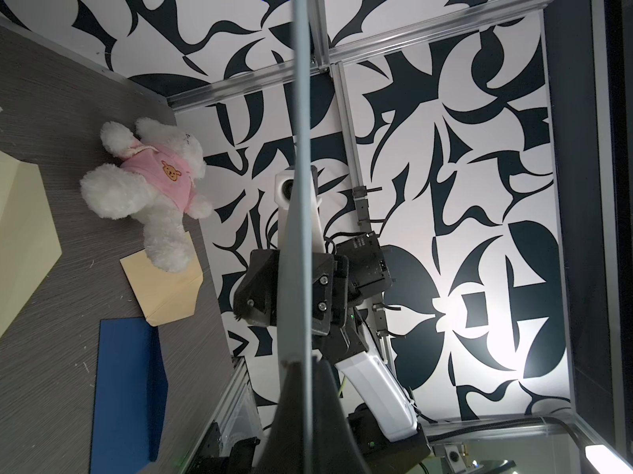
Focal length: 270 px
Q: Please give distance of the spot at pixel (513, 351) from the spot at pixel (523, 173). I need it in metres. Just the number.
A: 0.463
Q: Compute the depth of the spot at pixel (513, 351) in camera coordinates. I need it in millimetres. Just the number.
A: 786
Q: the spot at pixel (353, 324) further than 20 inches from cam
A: no
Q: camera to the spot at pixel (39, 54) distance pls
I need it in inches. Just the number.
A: 14.0
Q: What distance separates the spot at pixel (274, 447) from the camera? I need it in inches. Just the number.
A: 2.4
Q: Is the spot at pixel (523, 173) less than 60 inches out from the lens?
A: yes
